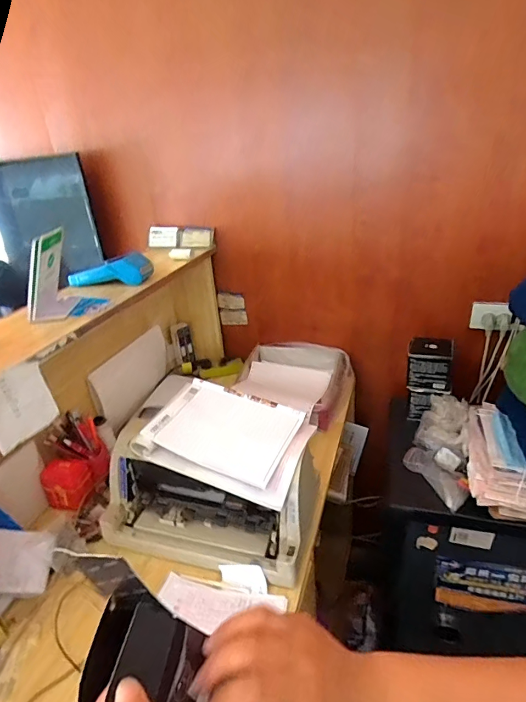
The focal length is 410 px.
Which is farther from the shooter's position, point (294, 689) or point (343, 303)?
point (343, 303)

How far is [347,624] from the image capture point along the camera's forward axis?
124.1 centimetres

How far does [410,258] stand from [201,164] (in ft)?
2.049

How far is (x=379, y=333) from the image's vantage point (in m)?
1.226

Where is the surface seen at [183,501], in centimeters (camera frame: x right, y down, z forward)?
(-15.3, 28.8, 79.2)

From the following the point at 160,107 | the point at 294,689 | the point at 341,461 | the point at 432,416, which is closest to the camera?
the point at 294,689

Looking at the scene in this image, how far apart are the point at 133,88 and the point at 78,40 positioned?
177 mm

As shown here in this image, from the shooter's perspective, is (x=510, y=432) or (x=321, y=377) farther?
(x=321, y=377)

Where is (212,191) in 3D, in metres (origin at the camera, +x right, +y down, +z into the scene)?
(-0.146, -0.458, 1.190)

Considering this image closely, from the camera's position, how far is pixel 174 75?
1.029 metres

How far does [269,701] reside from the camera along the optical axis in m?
0.270

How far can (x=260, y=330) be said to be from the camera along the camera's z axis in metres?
1.306

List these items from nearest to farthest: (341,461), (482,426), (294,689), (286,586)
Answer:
(294,689), (286,586), (482,426), (341,461)

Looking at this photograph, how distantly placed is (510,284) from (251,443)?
2.841 feet

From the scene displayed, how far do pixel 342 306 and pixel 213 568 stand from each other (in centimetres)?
78.7

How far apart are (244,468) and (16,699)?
17.19 inches

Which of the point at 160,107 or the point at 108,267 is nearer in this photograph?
the point at 108,267

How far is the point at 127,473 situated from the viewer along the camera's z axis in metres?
0.793

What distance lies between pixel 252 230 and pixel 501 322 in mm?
711

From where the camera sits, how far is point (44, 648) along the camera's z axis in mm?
621

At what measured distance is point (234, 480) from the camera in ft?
2.221

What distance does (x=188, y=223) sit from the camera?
4.101 feet

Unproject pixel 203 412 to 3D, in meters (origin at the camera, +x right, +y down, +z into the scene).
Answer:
(-0.114, 0.119, 0.796)
